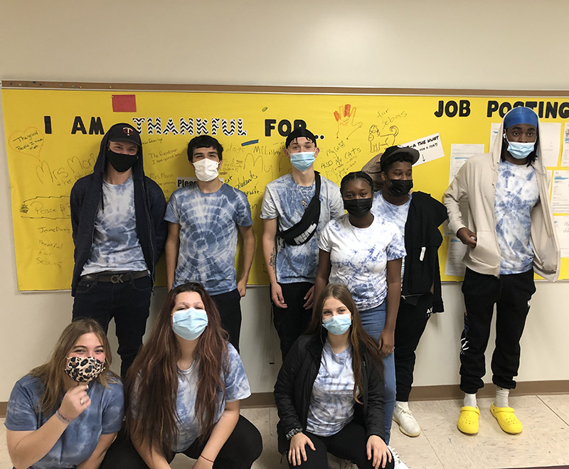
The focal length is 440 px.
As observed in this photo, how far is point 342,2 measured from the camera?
256 centimetres

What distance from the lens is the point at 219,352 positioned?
1.85 m

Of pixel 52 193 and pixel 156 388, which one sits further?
pixel 52 193

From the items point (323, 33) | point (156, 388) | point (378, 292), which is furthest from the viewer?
point (323, 33)

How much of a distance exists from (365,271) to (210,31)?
1.62m

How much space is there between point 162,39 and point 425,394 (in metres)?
2.76

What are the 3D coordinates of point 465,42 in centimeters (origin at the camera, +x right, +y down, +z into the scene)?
(109, -116, 265)

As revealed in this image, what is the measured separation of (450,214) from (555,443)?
140cm

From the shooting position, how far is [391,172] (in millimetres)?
2320

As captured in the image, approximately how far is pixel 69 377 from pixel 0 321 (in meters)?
1.42

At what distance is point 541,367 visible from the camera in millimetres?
2992

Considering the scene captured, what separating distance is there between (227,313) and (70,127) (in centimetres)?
139

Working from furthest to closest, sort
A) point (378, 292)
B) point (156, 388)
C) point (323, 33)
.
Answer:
point (323, 33) → point (378, 292) → point (156, 388)

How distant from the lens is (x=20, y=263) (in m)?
2.62

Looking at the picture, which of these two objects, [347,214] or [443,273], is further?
[443,273]

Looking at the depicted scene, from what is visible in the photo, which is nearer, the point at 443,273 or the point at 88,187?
the point at 88,187

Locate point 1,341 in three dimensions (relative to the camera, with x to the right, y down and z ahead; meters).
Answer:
(-1.73, 0.66, 2.69)

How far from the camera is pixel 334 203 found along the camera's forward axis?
96.8 inches

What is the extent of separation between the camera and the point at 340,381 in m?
1.99

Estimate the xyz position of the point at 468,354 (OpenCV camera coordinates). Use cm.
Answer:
(112, 73, 268)

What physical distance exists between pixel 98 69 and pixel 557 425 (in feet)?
11.2

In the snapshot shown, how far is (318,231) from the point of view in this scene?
8.00 ft

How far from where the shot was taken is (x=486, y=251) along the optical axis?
250 centimetres
